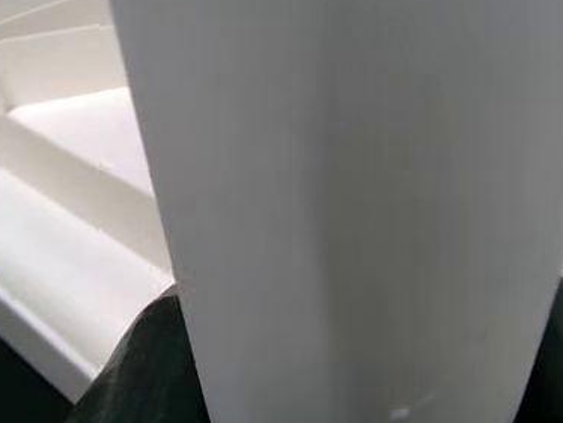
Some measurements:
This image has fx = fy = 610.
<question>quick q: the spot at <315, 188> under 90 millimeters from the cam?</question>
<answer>Yes.</answer>
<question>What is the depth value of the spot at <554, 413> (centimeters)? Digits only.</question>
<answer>5.6</answer>
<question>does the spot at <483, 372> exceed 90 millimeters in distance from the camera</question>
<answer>No.</answer>
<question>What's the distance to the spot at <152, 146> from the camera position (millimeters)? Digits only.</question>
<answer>62</answer>
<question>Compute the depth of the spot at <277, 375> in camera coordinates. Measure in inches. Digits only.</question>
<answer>2.2</answer>
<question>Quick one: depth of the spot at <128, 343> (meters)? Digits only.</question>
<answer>0.066</answer>
